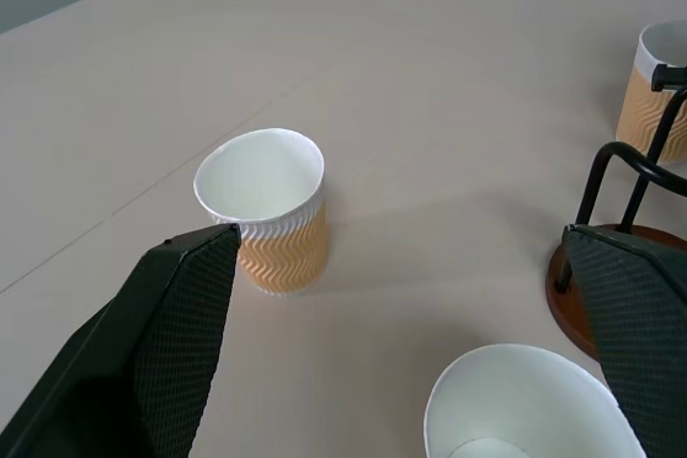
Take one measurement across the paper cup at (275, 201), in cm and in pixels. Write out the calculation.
True size ≈ 9.9 cm
Opposite edges: (234, 138), (322, 271)
Apparent size = √((322 - 234)² + (271 - 138)²) = 159 px
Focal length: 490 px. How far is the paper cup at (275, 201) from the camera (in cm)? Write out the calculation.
Distance = focal length · true size / apparent size = 490 · 9.9 / 159 = 30.5 cm
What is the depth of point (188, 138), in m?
0.436
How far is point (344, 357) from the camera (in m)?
0.285
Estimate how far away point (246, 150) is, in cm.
28.9
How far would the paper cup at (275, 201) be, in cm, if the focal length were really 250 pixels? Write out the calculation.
Distance = focal length · true size / apparent size = 250 · 9.9 / 159 = 15.6 cm
